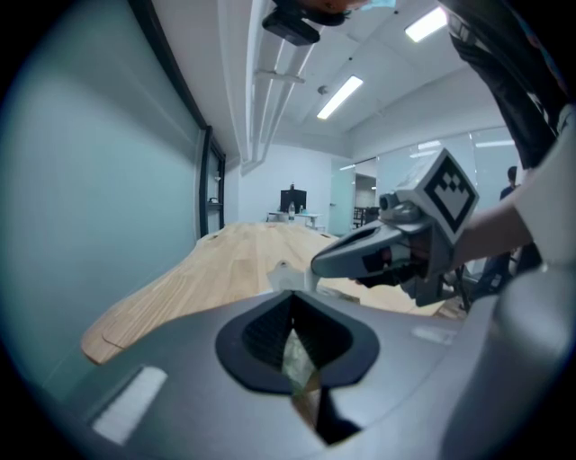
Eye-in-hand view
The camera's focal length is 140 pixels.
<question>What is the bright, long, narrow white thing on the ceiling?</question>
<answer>It is a ceiling light.</answer>
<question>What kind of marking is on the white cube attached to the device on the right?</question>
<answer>It has a black-and-white, blocky square marker pattern, like a printed tracking tag.</answer>
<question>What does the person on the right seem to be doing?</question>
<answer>They seem to be using a hand-held gripper to handle something at the near end of the table.</answer>
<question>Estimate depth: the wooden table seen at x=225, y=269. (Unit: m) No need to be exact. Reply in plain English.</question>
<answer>From the lens, the wooden table seen at x=225, y=269 is about 0.3 meters away.</answer>
